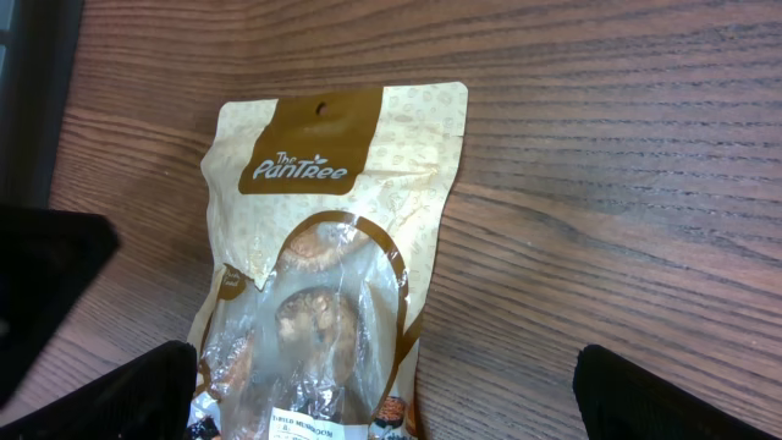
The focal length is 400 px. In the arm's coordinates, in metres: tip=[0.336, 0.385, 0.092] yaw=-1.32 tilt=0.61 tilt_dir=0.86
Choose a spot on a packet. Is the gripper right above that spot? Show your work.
Packet: pixel (330, 165)
Spot straight below the gripper: (465, 305)
Error right in the picture ≈ -0.062 m
Error up in the picture ≈ 0.067 m
Picture right, in the arm's axes = (cos(yaw), sin(yaw)) = (cos(-1.32), sin(-1.32)) = (0.248, -0.969)
Picture up, in the arm's axes = (-sin(yaw), cos(yaw)) = (0.969, 0.248)
Move = error right × picture right + error up × picture up = -0.062 × (0.248, -0.969) + 0.067 × (0.969, 0.248) = (0.050, 0.077) m
Target = tip + move = (0.336, 0.385) + (0.050, 0.077) = (0.386, 0.462) m
Distance to move = √(0.050² + 0.077²) = 0.092 m
Lined up (within 0.02 m)? 0.092 ≥ 0.02, so no
